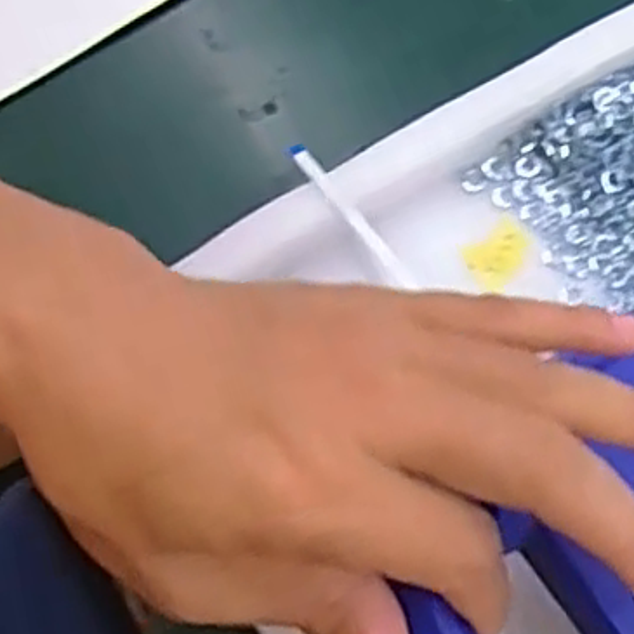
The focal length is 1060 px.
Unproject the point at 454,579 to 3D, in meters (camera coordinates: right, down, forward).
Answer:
(0.036, 0.066, 0.281)

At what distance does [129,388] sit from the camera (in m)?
0.284

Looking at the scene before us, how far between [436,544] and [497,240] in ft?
0.644

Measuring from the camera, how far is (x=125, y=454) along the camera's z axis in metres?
0.280

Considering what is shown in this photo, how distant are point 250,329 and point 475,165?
194 millimetres

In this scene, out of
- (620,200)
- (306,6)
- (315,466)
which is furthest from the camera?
(306,6)

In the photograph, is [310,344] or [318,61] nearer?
[310,344]

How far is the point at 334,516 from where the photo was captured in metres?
0.263

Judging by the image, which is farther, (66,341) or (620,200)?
(620,200)

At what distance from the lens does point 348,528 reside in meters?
0.265

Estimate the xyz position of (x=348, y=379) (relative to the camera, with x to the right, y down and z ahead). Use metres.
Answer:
(0.009, 0.015, 0.276)

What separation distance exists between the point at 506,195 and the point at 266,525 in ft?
0.743

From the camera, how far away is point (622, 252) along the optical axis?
0.430m

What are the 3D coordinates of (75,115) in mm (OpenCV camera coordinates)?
(-112, -96, 514)

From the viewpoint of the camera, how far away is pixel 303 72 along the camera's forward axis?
1.699 feet

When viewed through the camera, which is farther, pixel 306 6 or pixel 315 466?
pixel 306 6

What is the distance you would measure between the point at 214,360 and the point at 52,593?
335 millimetres

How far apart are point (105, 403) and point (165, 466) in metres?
0.027

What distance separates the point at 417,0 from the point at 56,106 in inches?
7.08

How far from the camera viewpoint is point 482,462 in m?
0.272

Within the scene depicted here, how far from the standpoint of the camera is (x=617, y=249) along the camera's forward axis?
0.431 m

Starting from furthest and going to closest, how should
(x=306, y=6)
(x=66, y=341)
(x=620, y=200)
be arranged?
(x=306, y=6), (x=620, y=200), (x=66, y=341)

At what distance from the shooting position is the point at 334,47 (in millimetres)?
519
